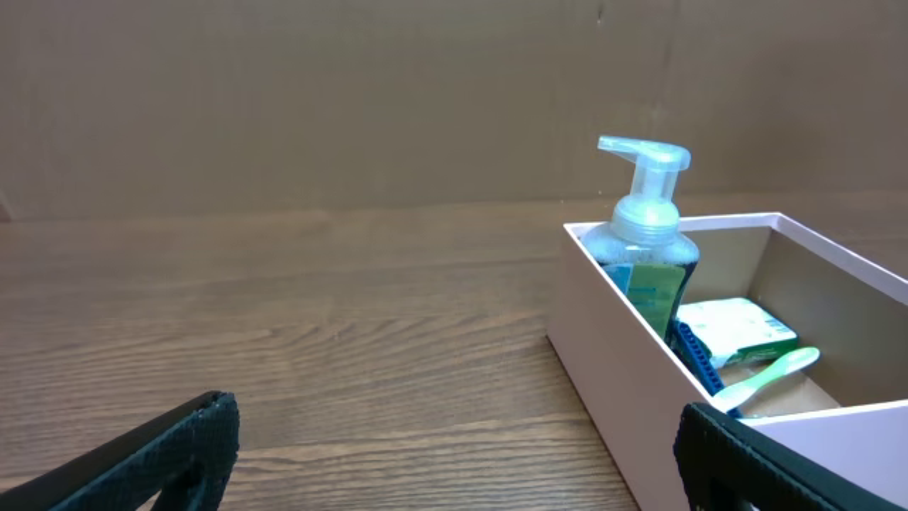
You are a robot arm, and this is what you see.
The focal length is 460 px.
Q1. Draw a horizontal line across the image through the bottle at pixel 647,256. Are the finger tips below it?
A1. Yes.

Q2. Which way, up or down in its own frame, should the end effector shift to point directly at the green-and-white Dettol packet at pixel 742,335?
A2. For pointing at the green-and-white Dettol packet at pixel 742,335, the required vertical shift in the gripper frame is down.

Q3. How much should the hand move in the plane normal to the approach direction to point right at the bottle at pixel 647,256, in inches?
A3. To center the bottle at pixel 647,256 on the tool axis, the gripper moves 5.0 in to the right and 2.4 in down.

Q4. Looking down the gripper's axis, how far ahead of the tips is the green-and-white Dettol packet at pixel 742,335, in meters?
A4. Projected onto the approach axis, the distance from the fingertips to the green-and-white Dettol packet at pixel 742,335 comes to 0.217 m.

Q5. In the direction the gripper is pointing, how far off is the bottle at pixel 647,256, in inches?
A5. The forward offset of the bottle at pixel 647,256 from the gripper's fingertips along the tool axis is 8.0 in.

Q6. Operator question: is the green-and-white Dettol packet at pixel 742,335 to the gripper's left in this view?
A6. No.

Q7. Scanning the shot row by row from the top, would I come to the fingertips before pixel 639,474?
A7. Yes.

